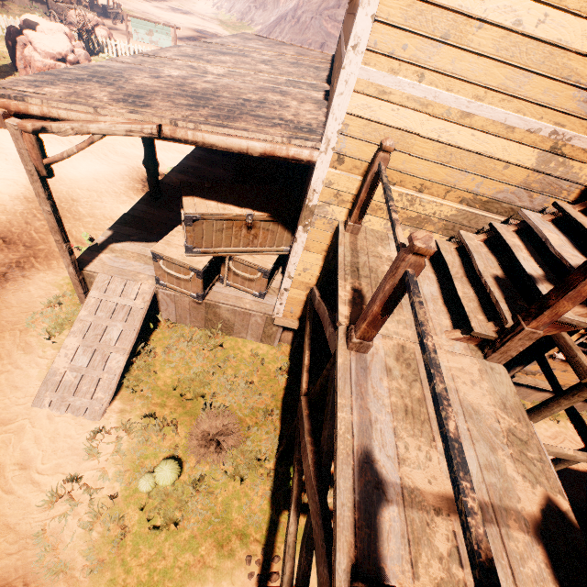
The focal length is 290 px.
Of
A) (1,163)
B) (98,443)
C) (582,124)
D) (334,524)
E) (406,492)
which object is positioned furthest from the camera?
(1,163)

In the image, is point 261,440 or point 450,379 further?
point 261,440

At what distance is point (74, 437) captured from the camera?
450cm

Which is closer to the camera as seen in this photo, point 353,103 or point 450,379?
point 450,379

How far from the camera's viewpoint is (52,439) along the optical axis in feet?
14.5

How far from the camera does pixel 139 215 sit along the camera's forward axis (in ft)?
23.1

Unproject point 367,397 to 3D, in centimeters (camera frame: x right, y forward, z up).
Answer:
(57, 228, -81)

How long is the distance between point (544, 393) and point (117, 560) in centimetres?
856

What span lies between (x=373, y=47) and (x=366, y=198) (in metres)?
1.44

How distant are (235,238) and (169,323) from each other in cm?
236

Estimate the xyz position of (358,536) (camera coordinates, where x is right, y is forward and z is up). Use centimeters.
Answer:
(37, 166, -137)

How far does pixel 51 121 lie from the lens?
12.1 ft

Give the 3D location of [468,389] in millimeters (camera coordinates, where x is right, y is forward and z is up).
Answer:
(1524, 2561, -836)

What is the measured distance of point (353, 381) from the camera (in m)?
2.35

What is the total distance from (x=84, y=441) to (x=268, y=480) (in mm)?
2880

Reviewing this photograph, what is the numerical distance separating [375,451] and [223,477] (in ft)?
11.5

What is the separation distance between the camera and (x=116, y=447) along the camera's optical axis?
4.49m

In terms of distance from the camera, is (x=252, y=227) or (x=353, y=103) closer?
(x=353, y=103)

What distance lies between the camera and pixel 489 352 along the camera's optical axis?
2820 millimetres

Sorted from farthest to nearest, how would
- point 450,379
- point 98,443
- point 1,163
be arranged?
point 1,163, point 98,443, point 450,379

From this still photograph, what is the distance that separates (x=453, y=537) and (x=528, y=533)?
0.56 metres

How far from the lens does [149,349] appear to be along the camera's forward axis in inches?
225

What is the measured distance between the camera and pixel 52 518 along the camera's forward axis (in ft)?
12.5
